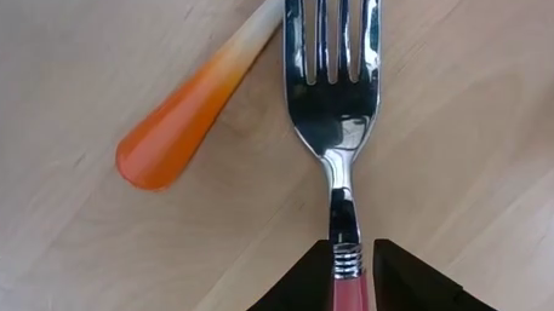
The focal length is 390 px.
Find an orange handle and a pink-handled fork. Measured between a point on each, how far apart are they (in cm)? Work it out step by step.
Orange handle: pixel (186, 122), depth ≈ 10.9 cm
Pink-handled fork: pixel (336, 74), depth ≈ 10.7 cm
Gap across the image ≈ 4.4 cm
Depth gap = 10.9 - 10.7 = 0.2 cm
Straight-line distance = sqrt(gap across the image^2 + depth gap^2) = sqrt(4.4^2 + 0.2^2) = 4.4 cm
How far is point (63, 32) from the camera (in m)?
0.10
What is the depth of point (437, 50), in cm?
11.3
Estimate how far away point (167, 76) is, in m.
0.11
